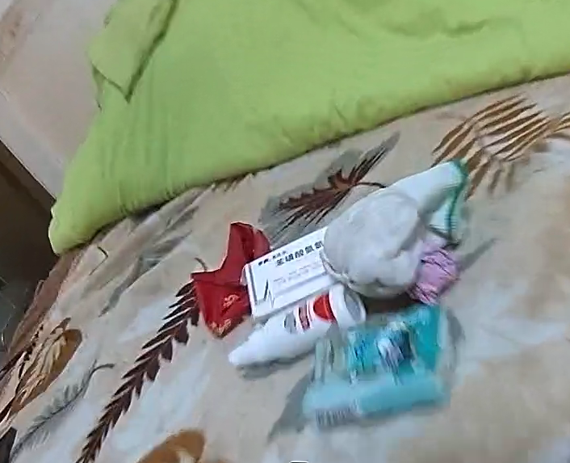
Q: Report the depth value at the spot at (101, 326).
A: 54.6 cm
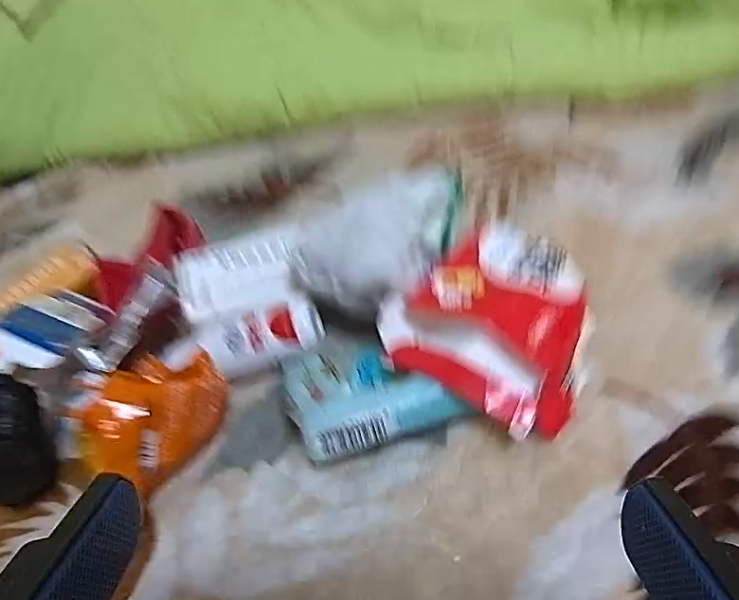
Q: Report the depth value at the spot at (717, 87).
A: 42.8 cm
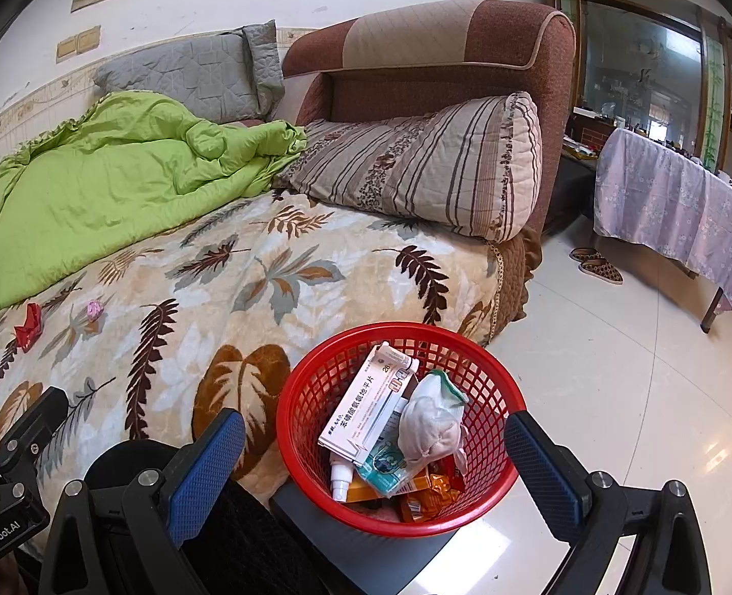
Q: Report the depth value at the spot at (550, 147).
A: 53.6 cm
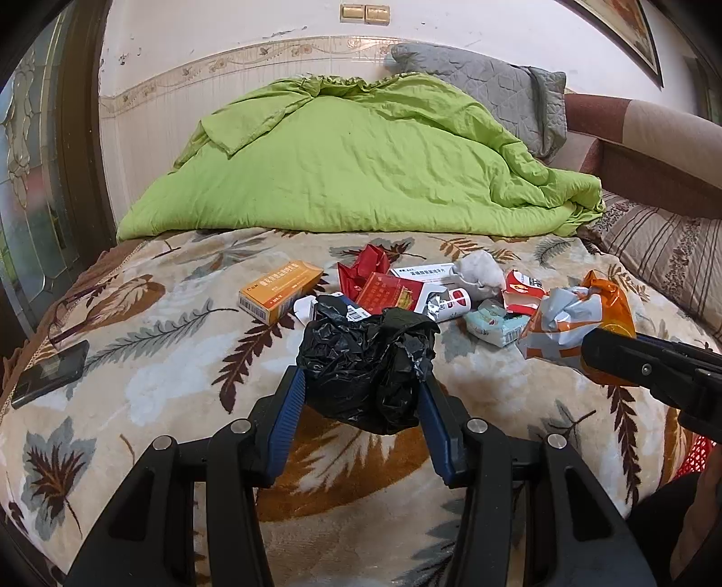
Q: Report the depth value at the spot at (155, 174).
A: 77.4 cm
